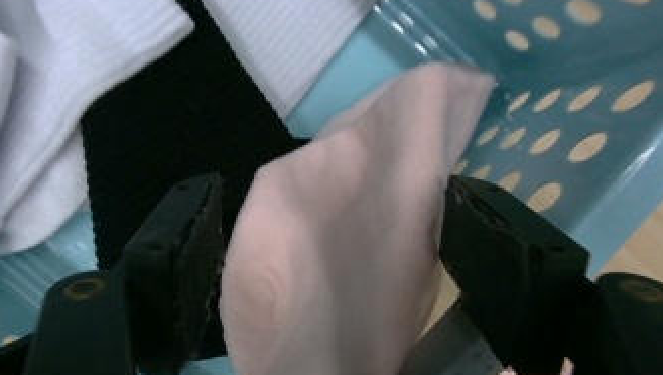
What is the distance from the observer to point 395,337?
0.105 m

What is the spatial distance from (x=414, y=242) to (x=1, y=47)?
0.416 feet

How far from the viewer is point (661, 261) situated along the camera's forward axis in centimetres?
18.9

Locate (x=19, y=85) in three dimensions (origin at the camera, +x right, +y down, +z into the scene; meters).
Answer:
(-0.100, -0.033, 0.131)

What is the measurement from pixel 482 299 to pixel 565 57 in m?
0.092

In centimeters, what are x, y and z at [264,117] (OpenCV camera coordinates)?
(-2.3, -2.4, 15.0)

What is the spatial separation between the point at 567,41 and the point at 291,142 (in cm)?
8.9

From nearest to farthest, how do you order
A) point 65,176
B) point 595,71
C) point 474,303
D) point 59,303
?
1. point 59,303
2. point 474,303
3. point 595,71
4. point 65,176

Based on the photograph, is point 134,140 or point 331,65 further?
point 331,65

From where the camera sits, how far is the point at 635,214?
94 millimetres

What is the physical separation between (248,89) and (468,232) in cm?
9.4

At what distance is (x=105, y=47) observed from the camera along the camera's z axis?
13.2 cm

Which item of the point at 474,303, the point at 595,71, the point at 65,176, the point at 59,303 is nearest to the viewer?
the point at 59,303

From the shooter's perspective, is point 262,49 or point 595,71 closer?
point 595,71

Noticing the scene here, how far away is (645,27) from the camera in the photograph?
0.353ft

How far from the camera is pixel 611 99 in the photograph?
0.364 feet

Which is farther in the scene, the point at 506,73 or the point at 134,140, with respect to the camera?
the point at 506,73

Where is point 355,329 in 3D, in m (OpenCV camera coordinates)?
(0.006, 0.035, 0.109)

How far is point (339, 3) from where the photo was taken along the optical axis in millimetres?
156

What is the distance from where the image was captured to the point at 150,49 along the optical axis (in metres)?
0.136

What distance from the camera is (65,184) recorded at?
0.146 meters

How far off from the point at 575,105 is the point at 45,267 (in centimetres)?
19.0

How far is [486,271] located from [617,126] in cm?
5.2
